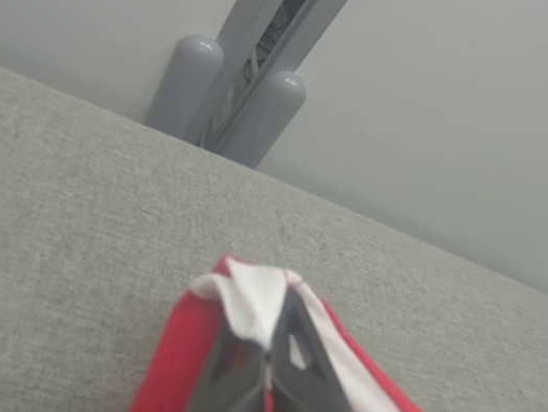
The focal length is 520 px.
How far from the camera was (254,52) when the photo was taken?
394 millimetres

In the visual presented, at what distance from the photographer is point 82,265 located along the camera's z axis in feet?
0.464

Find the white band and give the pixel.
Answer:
(256, 296)

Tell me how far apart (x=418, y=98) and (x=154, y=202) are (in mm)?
305

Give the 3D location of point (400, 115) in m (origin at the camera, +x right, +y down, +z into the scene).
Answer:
(0.104, -0.074, 0.438)

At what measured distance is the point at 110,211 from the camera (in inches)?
6.29

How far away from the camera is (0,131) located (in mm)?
159

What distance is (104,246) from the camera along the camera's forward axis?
0.149 metres

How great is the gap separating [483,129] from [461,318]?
0.851ft

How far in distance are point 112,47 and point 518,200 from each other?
386mm

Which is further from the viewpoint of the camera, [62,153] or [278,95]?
[278,95]

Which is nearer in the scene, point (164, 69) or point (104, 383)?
point (104, 383)

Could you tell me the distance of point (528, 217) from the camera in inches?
20.35

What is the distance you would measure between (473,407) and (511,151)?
1.044 ft

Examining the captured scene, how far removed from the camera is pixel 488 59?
387mm

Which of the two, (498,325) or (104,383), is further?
(498,325)

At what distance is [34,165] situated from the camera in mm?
156

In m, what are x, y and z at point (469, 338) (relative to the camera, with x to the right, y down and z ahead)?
(0.082, 0.056, 0.218)
